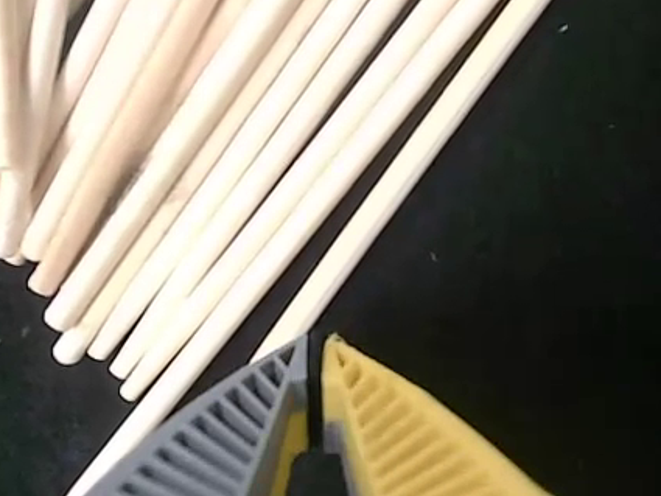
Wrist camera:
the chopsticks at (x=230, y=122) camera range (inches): 5.4
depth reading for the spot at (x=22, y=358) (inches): 6.0
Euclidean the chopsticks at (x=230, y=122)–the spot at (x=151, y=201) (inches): 0.9
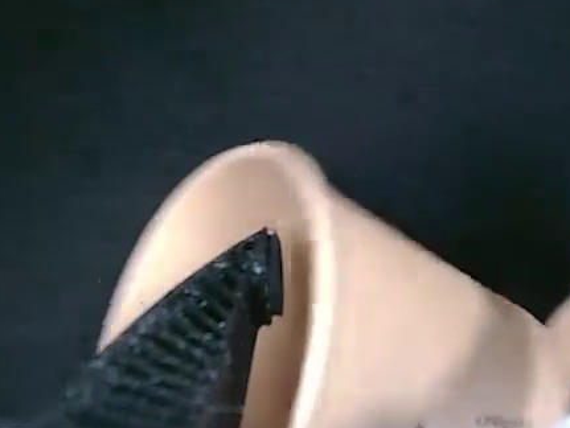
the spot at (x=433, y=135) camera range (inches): 6.3
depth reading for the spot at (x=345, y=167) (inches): 6.3
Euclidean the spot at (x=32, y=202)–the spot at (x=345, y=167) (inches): 3.2
